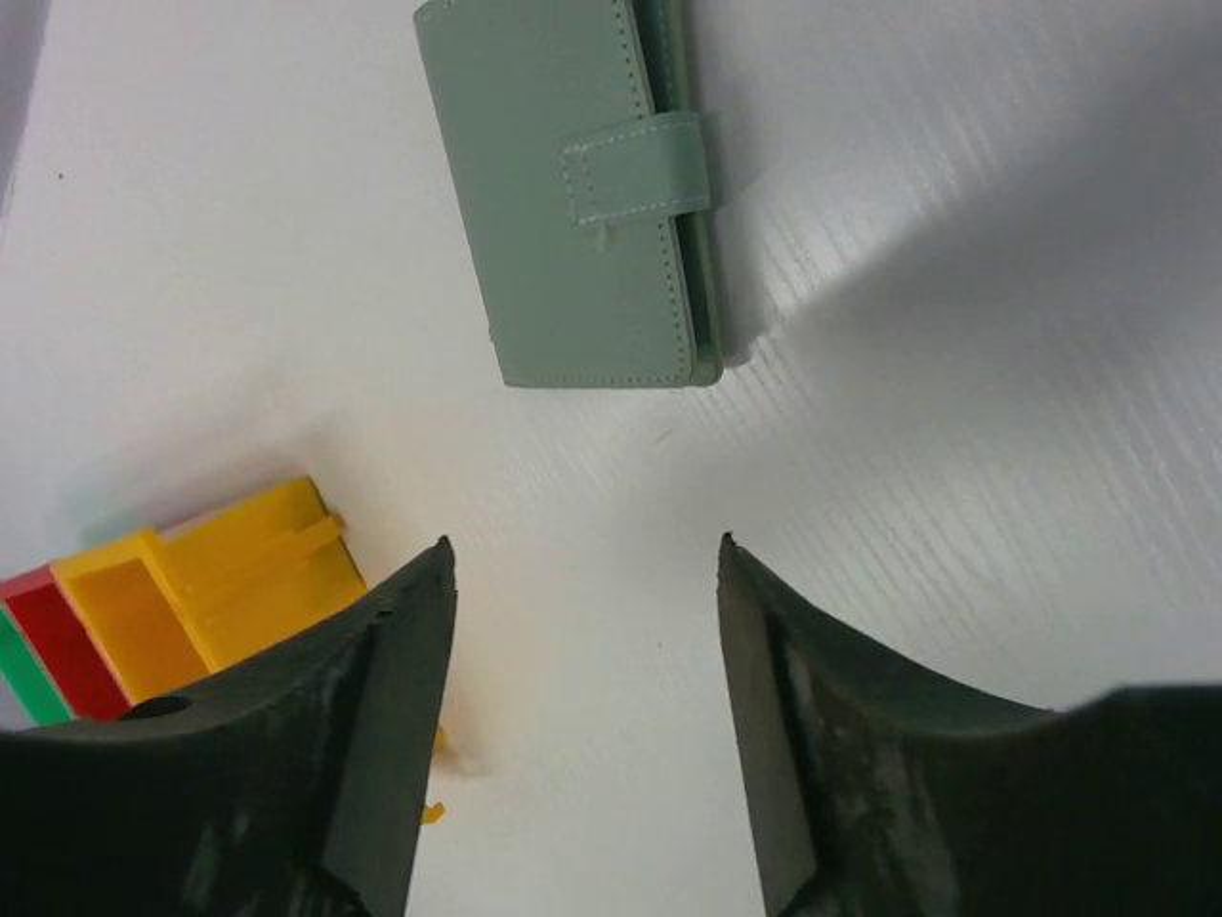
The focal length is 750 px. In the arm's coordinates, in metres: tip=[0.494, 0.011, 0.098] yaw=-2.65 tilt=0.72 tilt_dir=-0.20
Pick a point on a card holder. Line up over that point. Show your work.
Card holder: at (562, 96)
Going straight down, the gripper lands at: (755, 429)
Offset right in the picture ≈ -0.046 m
Offset up in the picture ≈ 0.085 m
Picture right, in the arm's axes = (cos(yaw), sin(yaw)) = (cos(-2.65), sin(-2.65)) = (-0.882, -0.472)
Picture up, in the arm's axes = (-sin(yaw), cos(yaw)) = (0.472, -0.882)
Move = offset right × picture right + offset up × picture up = -0.046 × (-0.882, -0.472) + 0.085 × (0.472, -0.882) = (0.081, -0.053) m
Target = tip + move = (0.494, 0.011) + (0.081, -0.053) = (0.575, -0.042) m
Distance to move = √(0.081² + (-0.053)²) = 0.097 m
Lined up already (within 0.02 m)? 0.097 ≥ 0.02, so no
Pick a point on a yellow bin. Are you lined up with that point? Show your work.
Yellow bin: at (188, 600)
Going straight down, the gripper lands at: (755, 429)
Offset right in the picture ≈ -0.193 m
Offset up in the picture ≈ -0.086 m
Picture right, in the arm's axes = (cos(yaw), sin(yaw)) = (cos(-2.65), sin(-2.65)) = (-0.882, -0.472)
Picture up, in the arm's axes = (-sin(yaw), cos(yaw)) = (0.472, -0.882)
Move = offset right × picture right + offset up × picture up = -0.193 × (-0.882, -0.472) + (-0.086) × (0.472, -0.882) = (0.130, 0.167) m
Target = tip + move = (0.494, 0.011) + (0.130, 0.167) = (0.624, 0.178) m
Distance to move = √(0.130² + 0.167²) = 0.212 m
Lined up (within 0.02 m)? 0.212 ≥ 0.02, so no
